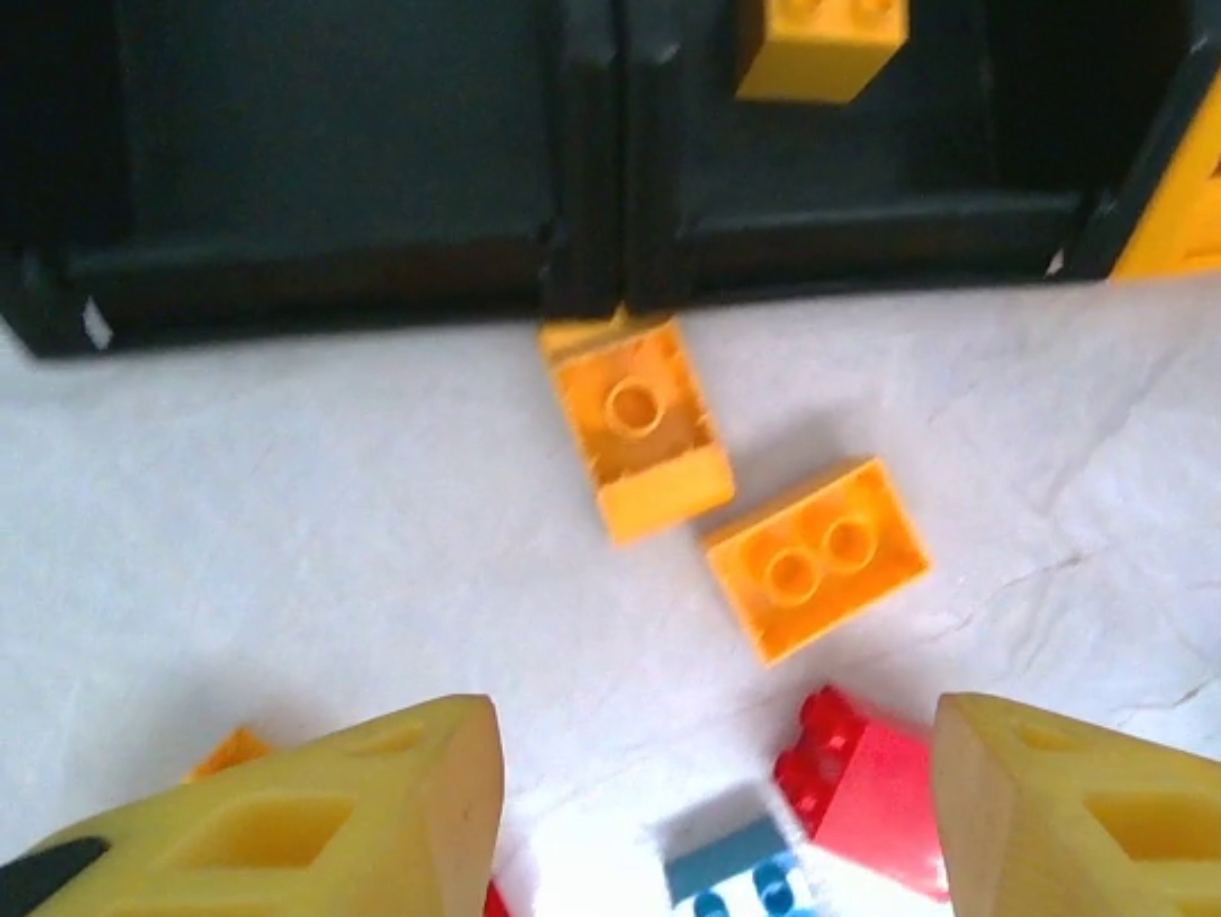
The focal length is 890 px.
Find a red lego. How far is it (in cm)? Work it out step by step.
Position in the image: (852, 778)
Edge pixels: (847, 856), (909, 731)
Size in pixels = sqrt((909 - 847)^2 + (856 - 731)^2) = 140 px
Physical size ≈ 3.2 cm
Depth = focal length * physical size / size in pixels = 890 * 3.2 / 140 = 20.3 cm
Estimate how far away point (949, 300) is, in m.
0.244
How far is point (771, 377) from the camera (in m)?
0.235
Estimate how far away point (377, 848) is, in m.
0.062
